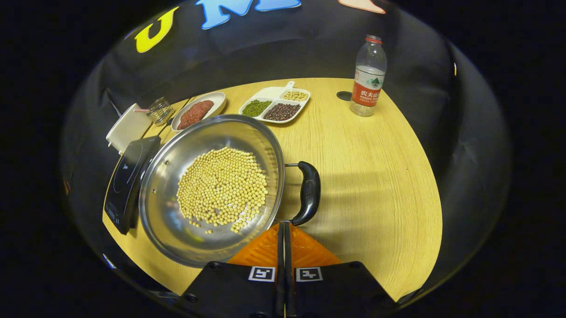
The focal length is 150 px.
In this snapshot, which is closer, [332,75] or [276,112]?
[276,112]

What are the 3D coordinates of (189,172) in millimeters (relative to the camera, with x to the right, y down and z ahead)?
(-193, 31, 267)

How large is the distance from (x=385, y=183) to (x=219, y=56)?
2.196ft

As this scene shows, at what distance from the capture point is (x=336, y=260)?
73 mm

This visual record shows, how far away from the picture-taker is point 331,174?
234 mm

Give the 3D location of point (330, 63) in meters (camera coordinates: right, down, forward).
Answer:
(0.162, -0.382, 0.408)

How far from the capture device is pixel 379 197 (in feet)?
0.632

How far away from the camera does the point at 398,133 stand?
0.259m

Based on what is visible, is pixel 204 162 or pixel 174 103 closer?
pixel 204 162

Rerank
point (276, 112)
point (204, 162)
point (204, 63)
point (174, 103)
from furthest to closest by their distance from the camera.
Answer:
point (174, 103), point (204, 63), point (276, 112), point (204, 162)

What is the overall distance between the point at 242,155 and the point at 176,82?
629mm

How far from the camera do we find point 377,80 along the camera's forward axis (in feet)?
0.717

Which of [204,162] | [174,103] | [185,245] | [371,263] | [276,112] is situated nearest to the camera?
[371,263]

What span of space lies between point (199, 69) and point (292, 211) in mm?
673

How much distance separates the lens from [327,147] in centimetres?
26.9

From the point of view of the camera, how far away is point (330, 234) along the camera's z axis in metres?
0.176

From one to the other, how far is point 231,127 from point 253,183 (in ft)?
0.397

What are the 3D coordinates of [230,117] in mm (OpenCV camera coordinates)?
(-93, -85, 248)

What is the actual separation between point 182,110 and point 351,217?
616mm

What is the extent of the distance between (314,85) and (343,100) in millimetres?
132

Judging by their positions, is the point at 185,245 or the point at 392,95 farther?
the point at 392,95

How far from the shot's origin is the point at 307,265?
70 millimetres

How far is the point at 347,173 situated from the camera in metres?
0.229
